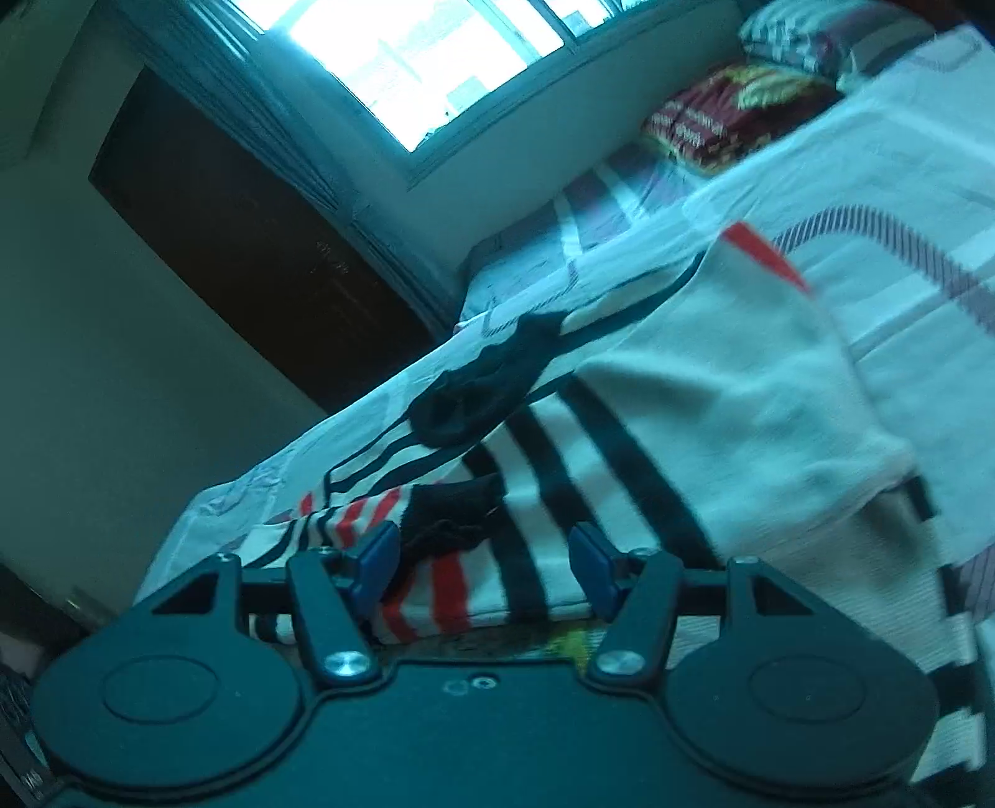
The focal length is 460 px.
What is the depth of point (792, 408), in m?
0.158
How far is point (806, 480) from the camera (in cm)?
13.6
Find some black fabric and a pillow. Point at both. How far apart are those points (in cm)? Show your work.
Black fabric: pixel (474, 396), depth ≈ 35.3 cm
Pillow: pixel (740, 107), depth ≈ 85.4 cm
Gap in the image plane ≈ 104.6 cm
Depth gap = 85.4 − 35.3 = 50.1 cm
Distance = √(gap in the image plane² + depth gap²) = √(104.6² + 50.1²) = 116.0 cm
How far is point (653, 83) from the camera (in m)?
1.323
